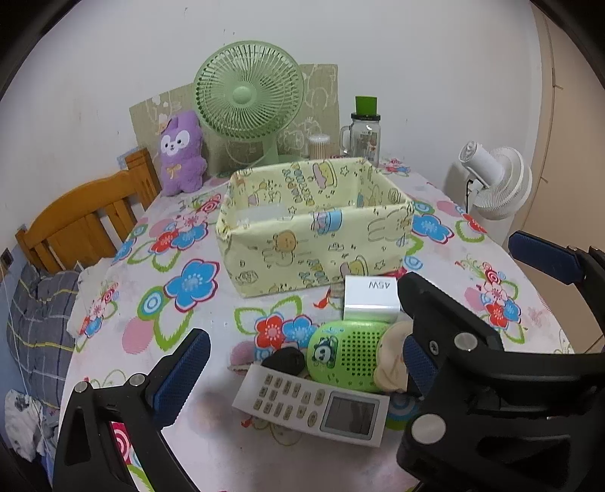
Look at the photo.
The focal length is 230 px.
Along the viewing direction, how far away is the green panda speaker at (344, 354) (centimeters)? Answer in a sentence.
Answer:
I'd estimate 20.0 centimeters.
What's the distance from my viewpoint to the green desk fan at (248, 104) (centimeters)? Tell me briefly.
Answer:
Roughly 33.7 centimeters.
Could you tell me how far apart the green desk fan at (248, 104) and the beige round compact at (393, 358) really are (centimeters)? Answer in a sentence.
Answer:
I'd say 43.8 centimeters.
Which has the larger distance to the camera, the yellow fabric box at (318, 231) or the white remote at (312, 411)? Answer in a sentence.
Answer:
My answer is the yellow fabric box.
